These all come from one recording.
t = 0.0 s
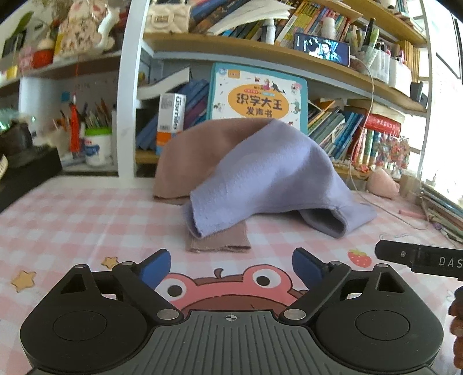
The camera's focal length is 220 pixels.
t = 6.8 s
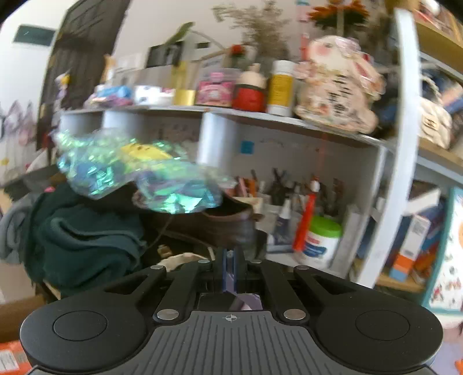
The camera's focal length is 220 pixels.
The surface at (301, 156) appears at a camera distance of 625 millimetres.
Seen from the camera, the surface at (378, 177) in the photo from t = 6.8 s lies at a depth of 357 millimetres.
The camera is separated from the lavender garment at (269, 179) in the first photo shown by 296 millimetres.
